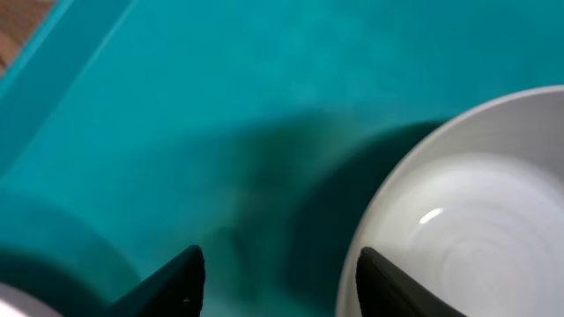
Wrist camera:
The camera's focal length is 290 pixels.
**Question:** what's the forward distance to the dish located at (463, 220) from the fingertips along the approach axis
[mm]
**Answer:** 14 millimeters

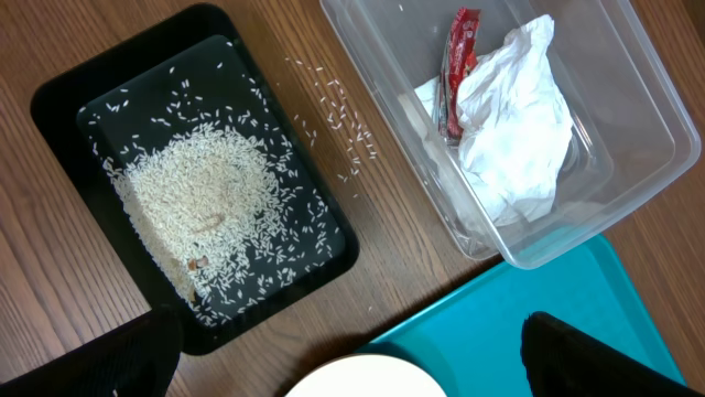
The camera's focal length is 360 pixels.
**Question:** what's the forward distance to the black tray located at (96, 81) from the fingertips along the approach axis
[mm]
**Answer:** 271 millimeters

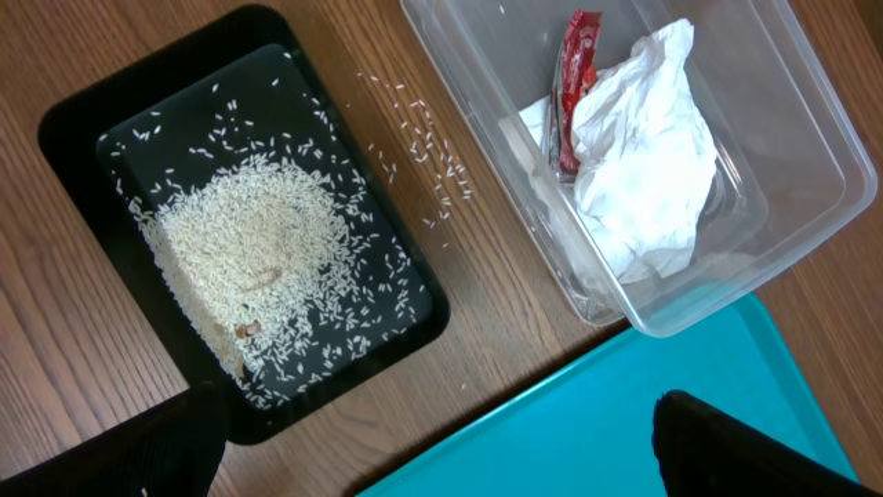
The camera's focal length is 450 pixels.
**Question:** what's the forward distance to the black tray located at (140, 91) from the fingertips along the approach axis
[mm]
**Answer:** 275 millimeters

